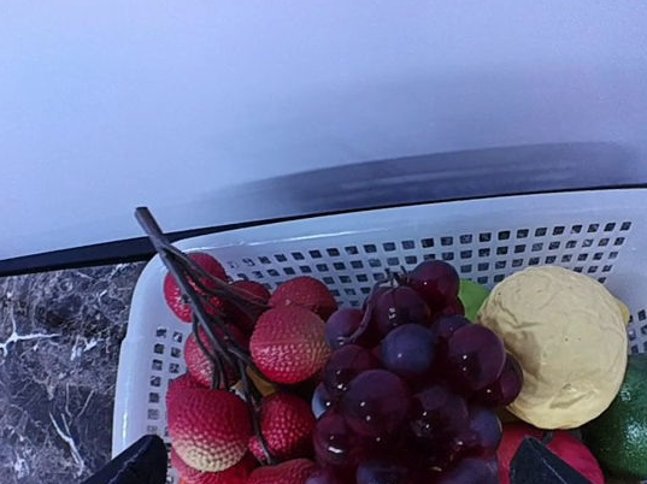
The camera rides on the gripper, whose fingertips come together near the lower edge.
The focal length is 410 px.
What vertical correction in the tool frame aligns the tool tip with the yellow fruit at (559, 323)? 7 millimeters up
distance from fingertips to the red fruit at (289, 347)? 84 millimeters
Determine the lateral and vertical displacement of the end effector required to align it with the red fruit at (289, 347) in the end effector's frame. 22 millimeters left, 23 millimeters down
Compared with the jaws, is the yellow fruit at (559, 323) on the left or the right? right
